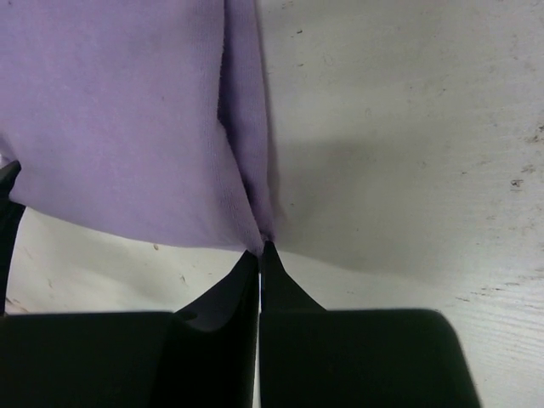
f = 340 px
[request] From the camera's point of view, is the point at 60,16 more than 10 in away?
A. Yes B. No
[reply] B.
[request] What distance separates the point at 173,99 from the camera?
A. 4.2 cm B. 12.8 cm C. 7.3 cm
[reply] B.
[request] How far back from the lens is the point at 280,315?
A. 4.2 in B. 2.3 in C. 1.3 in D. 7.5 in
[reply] C.
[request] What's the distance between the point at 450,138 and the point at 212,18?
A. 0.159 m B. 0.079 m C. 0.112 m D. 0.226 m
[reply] B.
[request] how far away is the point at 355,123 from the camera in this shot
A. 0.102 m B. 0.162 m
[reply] A.
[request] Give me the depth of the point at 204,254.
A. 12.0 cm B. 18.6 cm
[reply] B.
